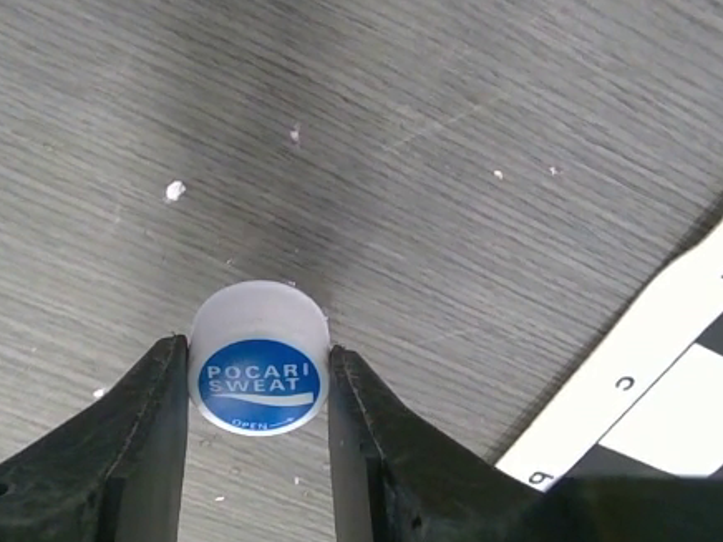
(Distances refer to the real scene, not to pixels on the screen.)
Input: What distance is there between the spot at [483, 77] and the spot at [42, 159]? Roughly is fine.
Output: 94 mm
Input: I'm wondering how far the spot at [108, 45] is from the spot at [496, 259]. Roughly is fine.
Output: 97 mm
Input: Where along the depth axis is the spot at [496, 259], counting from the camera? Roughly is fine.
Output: 171 mm
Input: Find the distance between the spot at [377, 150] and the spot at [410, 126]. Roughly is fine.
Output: 8 mm
